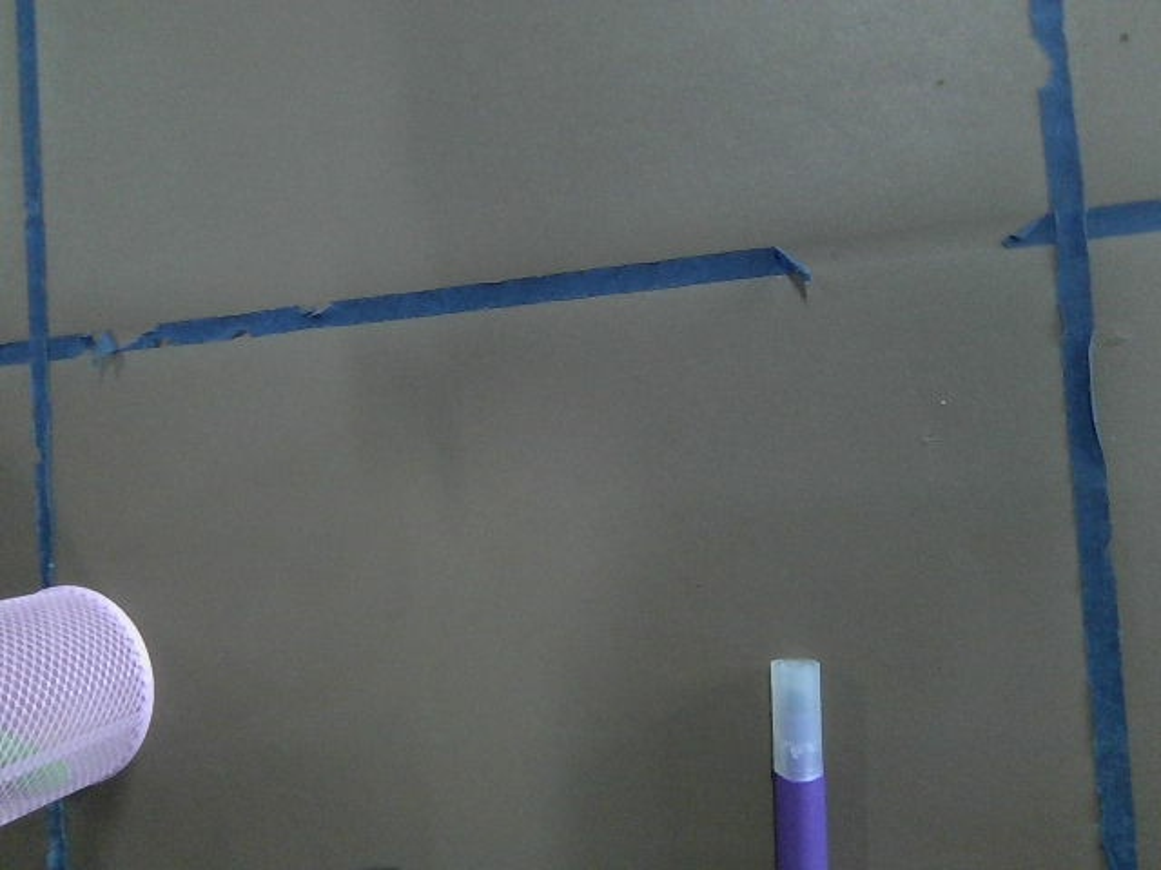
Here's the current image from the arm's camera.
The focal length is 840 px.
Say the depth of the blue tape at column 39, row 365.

35.7 centimeters

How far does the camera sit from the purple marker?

26.5 centimeters

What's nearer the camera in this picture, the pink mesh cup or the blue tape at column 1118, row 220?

the blue tape

